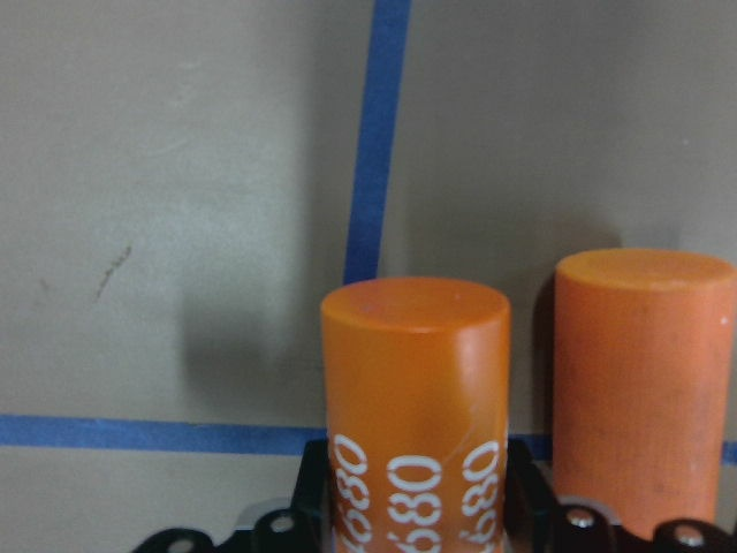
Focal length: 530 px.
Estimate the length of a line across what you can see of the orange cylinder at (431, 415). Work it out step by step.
Actual size ≈ 4.3 cm
Edge pixels: (328, 415), (507, 415)
Size in pixels = 507 − 328 = 179 px
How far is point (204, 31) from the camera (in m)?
0.141
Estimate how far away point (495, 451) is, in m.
0.127
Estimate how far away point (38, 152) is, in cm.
14.1
